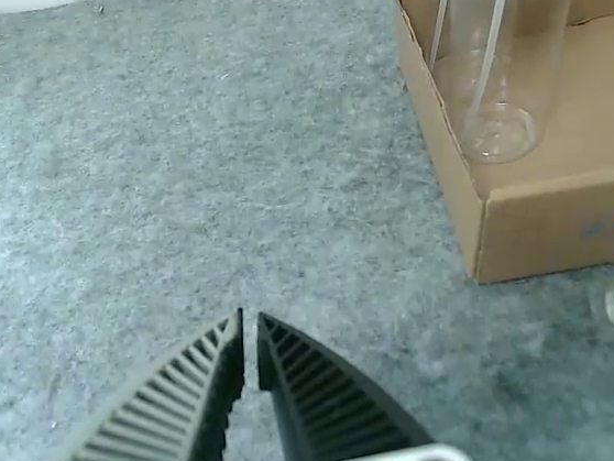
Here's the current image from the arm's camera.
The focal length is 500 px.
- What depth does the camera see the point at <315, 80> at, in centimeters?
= 29.9
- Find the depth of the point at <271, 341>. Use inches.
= 4.6
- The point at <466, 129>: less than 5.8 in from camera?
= No.
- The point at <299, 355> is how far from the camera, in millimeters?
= 112
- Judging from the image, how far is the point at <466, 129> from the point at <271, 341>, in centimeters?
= 17.2
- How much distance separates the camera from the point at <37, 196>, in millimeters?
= 292
